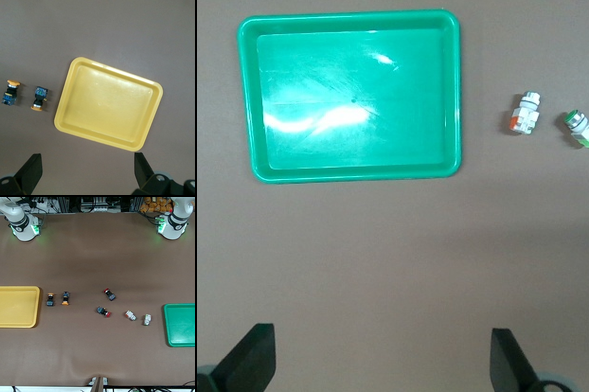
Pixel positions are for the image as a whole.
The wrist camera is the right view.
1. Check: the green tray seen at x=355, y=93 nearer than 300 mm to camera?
No.
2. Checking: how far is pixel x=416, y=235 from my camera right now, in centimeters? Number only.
63.3
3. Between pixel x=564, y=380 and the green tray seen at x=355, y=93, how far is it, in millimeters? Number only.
651
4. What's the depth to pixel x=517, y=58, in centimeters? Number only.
58.9
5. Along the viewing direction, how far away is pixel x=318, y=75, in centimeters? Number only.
59.8
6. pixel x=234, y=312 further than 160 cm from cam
No.
